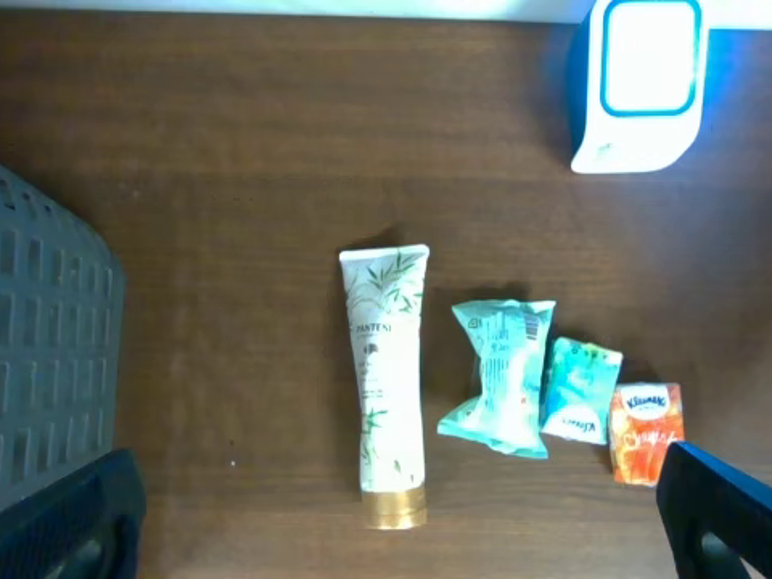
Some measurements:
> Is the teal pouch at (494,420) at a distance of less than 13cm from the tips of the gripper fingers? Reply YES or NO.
NO
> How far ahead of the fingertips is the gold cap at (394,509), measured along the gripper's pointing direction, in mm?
199mm or so.
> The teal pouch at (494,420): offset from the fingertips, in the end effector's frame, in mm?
The gripper should go 66mm to the right, 183mm down and 232mm forward.
